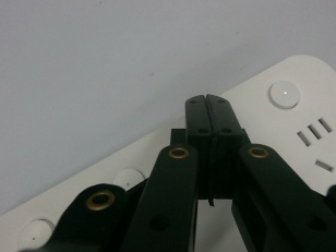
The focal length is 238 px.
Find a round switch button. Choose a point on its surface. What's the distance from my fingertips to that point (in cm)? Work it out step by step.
Where the fingertips would meet: at (199, 117), depth ~ 10.8 cm
Round switch button: at (284, 94), depth ~ 11.6 cm
Forward = object depth - fingertip depth = 11.6 - 10.8 = 0.8 cm
Right of the fingertips ~ 4.2 cm
Down from the fingertips ~ -1.2 cm
Total distance = sqrt(forward**2 + right**2 + down**2) = sqrt(0.8**2 + 4.2**2 + (-1.2)**2) = 4.4 cm
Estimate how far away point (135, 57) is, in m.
0.168
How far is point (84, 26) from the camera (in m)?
0.180
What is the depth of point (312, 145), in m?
0.109
